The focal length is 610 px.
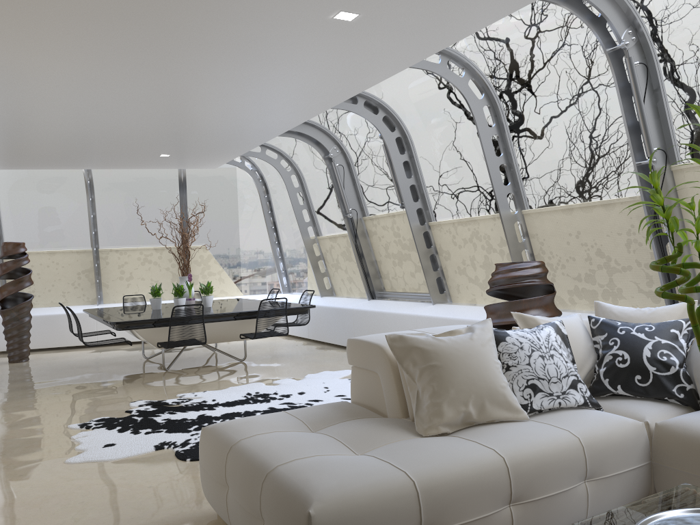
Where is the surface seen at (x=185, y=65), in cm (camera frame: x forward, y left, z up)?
(478, 130, 155)

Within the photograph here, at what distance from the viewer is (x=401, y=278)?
27.3ft

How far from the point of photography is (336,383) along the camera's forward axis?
644 centimetres

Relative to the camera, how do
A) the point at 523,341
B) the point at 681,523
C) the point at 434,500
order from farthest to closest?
the point at 523,341 → the point at 434,500 → the point at 681,523

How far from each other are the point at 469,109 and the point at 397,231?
2198mm

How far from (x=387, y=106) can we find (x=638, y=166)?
324 cm

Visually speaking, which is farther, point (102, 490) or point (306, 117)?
point (306, 117)

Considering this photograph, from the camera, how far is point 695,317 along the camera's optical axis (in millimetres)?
1732

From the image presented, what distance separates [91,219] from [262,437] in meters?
8.70

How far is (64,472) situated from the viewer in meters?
3.99

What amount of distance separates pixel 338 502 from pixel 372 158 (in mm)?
6355

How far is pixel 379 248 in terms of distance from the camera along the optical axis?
8542mm

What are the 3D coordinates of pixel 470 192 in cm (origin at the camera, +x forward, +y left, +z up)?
(669, -133, 77)

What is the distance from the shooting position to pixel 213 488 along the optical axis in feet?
9.84

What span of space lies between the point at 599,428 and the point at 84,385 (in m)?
6.03

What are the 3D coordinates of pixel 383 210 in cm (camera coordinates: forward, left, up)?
(828, -45, 70)

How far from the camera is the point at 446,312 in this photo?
6966 millimetres

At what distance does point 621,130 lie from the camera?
494 centimetres

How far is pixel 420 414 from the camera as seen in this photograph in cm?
292

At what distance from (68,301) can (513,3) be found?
9.59 metres

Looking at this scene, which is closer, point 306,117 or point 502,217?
point 502,217

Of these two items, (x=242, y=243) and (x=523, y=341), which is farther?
(x=242, y=243)

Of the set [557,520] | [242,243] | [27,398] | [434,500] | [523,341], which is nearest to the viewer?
[434,500]
